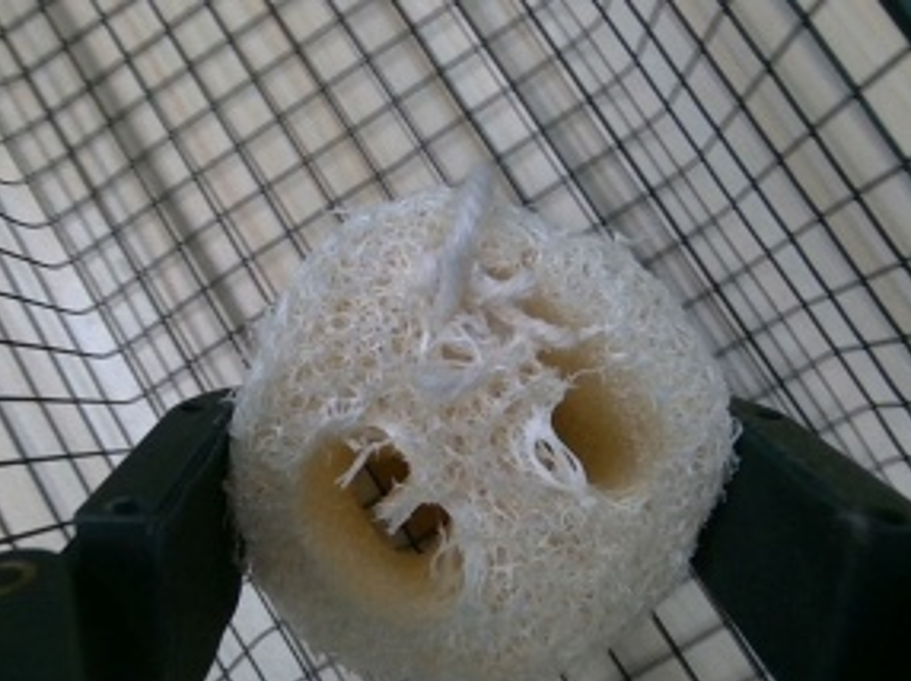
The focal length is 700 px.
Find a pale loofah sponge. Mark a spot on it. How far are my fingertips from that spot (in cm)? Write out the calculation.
Where the fingertips would meet: pixel (454, 421), depth: about 11.2 cm
Pale loofah sponge: pixel (482, 431), depth: about 6.9 cm
Forward = object depth - fingertip depth = 6.9 - 11.2 = -4.3 cm
Right of the fingertips: about -0.1 cm
Down from the fingertips: about -0.2 cm
Total distance = sqrt(forward^2 + right^2 + down^2) = sqrt((-4.3)^2 + (-0.1)^2 + (-0.2)^2) = 4.3 cm
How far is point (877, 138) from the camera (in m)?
0.155
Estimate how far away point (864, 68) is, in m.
0.156
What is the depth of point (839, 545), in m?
0.065
